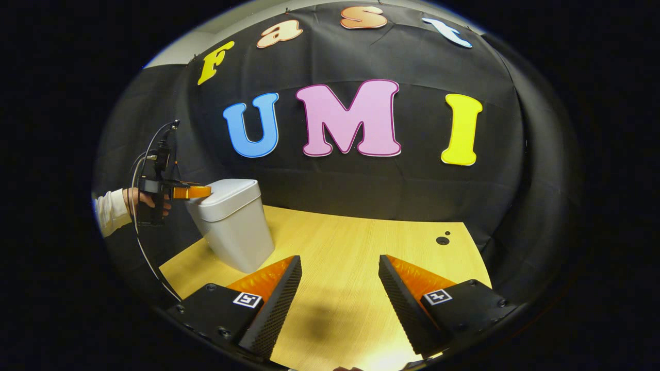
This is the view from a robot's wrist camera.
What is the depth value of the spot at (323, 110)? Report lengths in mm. ~498 mm.
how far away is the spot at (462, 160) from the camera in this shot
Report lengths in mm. ~437 mm.
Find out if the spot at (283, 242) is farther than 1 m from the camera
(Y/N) N.
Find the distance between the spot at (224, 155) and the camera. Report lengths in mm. ~734 mm.
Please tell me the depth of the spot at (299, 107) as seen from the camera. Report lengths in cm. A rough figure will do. ~52 cm.
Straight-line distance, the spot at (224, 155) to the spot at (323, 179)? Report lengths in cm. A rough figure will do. ~58 cm.
